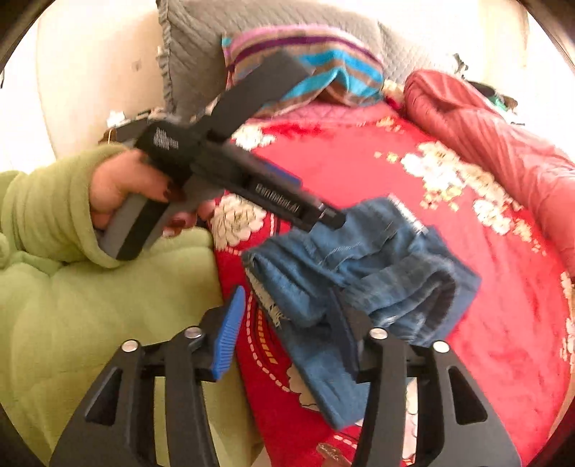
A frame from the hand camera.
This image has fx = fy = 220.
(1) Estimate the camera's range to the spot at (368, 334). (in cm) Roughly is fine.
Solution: 7
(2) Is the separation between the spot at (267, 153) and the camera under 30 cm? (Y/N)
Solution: N
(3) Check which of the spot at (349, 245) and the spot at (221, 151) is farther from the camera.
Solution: spot at (349, 245)
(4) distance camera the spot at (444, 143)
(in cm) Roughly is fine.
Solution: 56
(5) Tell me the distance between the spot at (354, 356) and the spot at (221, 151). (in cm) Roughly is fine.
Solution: 12
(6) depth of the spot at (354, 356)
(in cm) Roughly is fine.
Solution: 7
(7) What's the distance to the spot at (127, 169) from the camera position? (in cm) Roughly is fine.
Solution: 11
